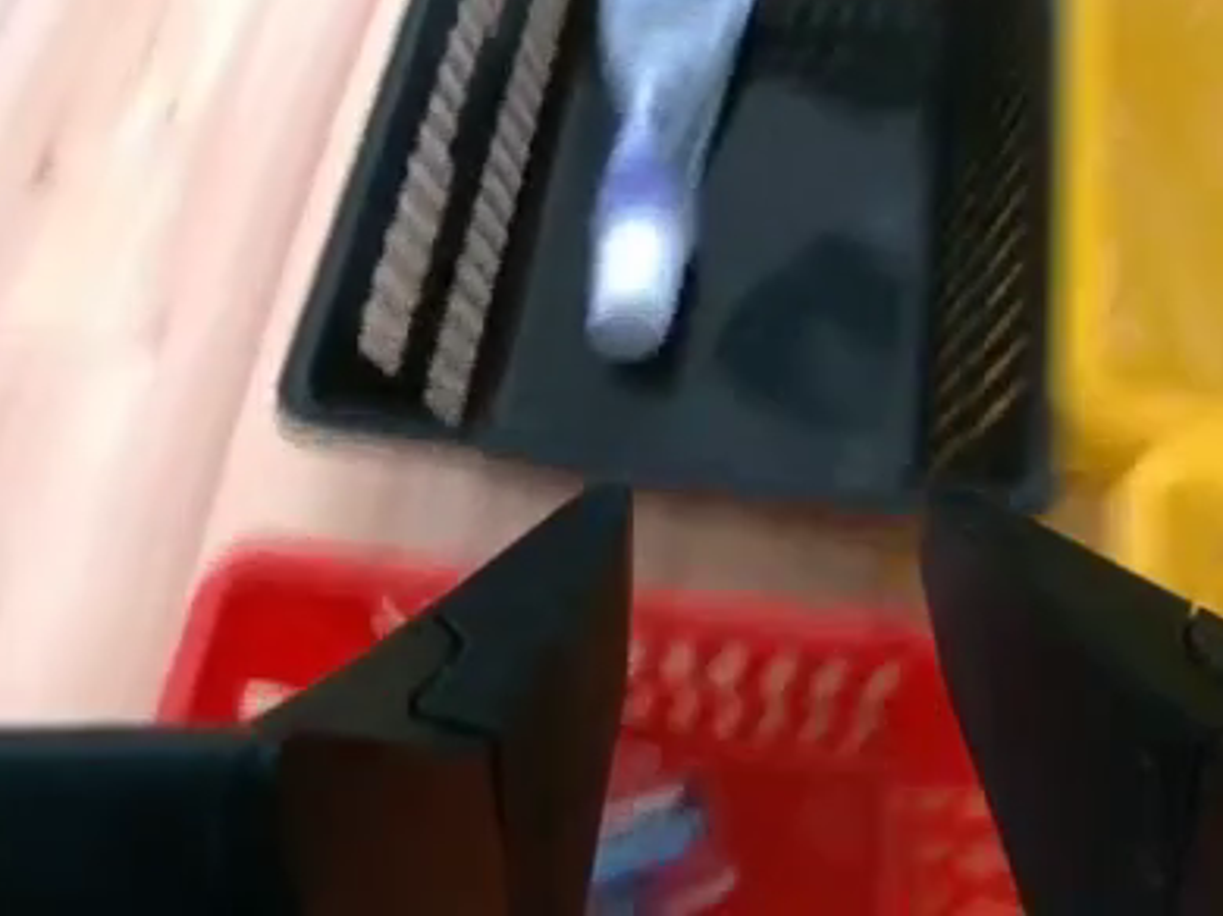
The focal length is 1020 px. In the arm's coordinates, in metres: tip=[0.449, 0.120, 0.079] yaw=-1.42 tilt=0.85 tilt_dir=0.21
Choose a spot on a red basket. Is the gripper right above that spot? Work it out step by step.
Red basket: pixel (785, 697)
Going straight down, the gripper lands at: (786, 605)
Offset right in the picture: about 0.000 m
Offset up in the picture: about -0.008 m
Picture right, in the arm's axes = (cos(yaw), sin(yaw)) = (cos(-1.42), sin(-1.42)) = (0.150, -0.989)
Picture up, in the arm's axes = (-sin(yaw), cos(yaw)) = (0.989, 0.150)
Move = offset right * picture right + offset up * picture up = 0.000 * (0.150, -0.989) + (-0.008) * (0.989, 0.150) = (-0.008, -0.001) m
New position = tip + move = (0.449, 0.120) + (-0.008, -0.001) = (0.441, 0.119) m
Distance to move = sqrt((-0.008)^2 + (-0.001)^2) = 0.008 m
Lined up (within 0.02 m)? 0.008 < 0.02, so yes
